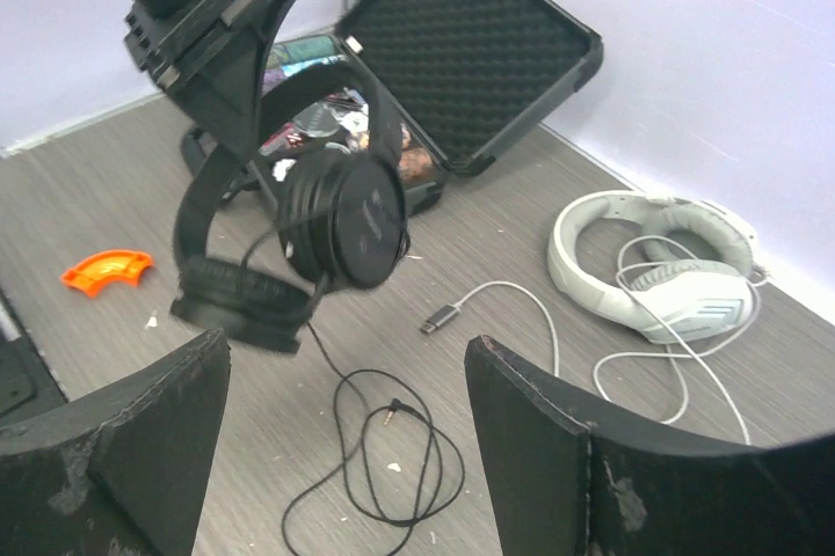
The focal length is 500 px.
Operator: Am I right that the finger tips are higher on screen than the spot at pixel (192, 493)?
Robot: Yes.
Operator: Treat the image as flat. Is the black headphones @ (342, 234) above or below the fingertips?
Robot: Above.
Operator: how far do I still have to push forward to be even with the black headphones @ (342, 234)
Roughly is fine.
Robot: 7 cm.
